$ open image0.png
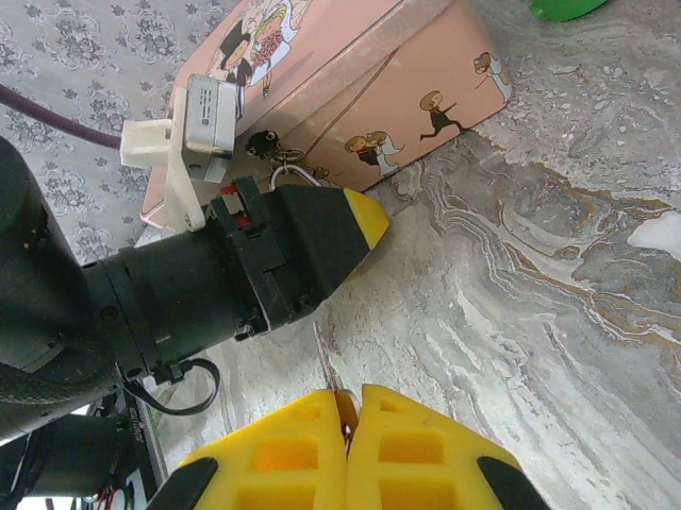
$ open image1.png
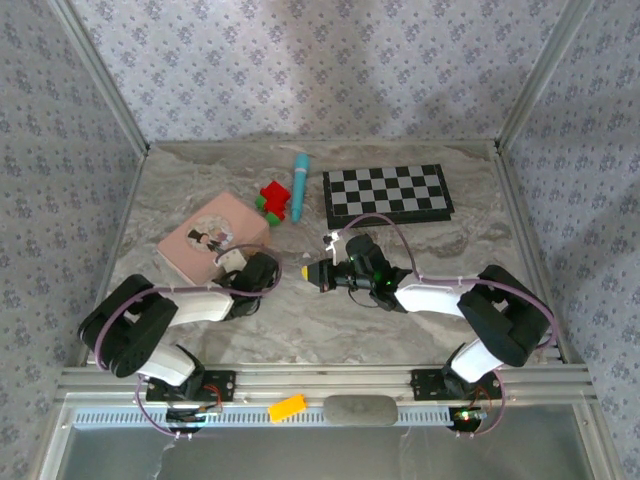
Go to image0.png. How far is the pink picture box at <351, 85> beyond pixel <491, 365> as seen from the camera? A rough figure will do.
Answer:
27 mm
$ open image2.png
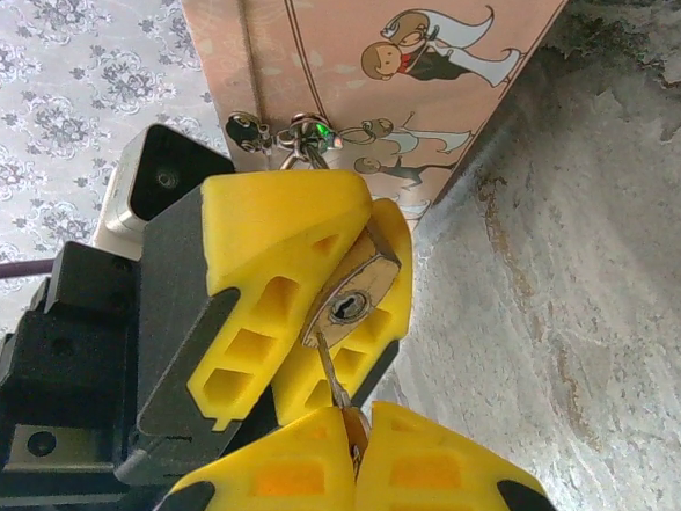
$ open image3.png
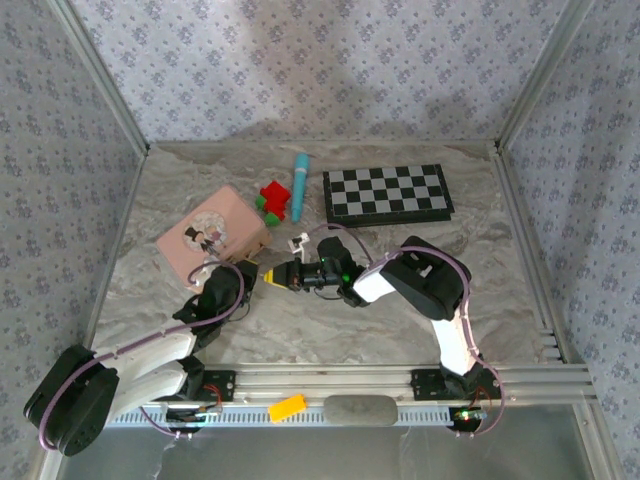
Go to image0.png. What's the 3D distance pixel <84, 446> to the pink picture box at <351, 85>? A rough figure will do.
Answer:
339 mm
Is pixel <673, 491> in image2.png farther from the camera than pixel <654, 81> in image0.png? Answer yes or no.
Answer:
no
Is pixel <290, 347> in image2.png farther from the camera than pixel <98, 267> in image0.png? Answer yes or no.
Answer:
no
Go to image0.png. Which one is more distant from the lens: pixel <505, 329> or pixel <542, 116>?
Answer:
pixel <542, 116>
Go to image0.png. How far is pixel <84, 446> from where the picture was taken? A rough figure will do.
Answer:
328 mm
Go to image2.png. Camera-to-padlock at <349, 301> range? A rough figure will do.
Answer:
105 mm
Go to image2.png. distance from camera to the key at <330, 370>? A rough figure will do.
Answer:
107 mm
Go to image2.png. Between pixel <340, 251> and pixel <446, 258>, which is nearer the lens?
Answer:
pixel <340, 251>
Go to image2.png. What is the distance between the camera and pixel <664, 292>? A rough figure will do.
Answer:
113 mm
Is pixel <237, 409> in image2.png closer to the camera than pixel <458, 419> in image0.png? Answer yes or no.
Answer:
yes
